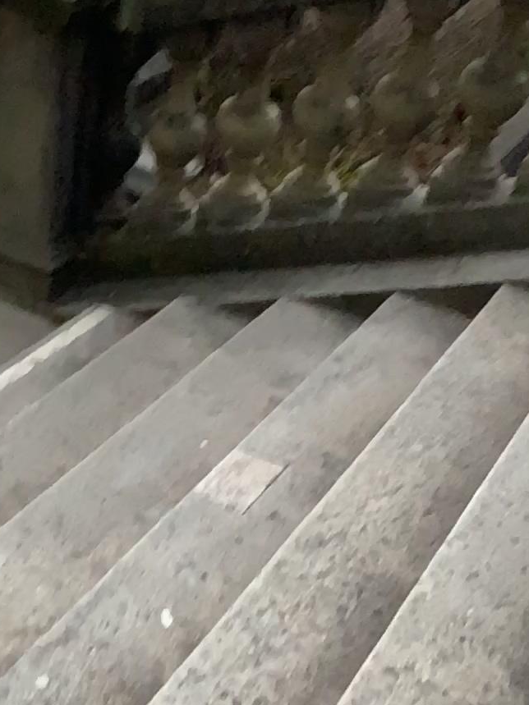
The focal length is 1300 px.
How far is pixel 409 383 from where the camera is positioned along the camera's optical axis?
340cm

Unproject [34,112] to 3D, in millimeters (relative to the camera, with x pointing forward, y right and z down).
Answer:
(4375, -756, -785)

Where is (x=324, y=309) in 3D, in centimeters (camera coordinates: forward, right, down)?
(412, 19, -13)

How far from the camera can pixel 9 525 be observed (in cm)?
308

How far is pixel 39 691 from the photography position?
2.39 m

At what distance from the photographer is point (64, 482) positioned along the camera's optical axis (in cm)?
326

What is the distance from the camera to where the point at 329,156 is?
422 centimetres

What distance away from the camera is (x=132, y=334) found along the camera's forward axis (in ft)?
13.8

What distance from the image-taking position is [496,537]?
8.27 ft

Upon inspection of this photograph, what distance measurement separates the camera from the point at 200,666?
7.50 feet

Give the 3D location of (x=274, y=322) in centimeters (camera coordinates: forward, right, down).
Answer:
(408, 3, -9)

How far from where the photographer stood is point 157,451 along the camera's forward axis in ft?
11.0
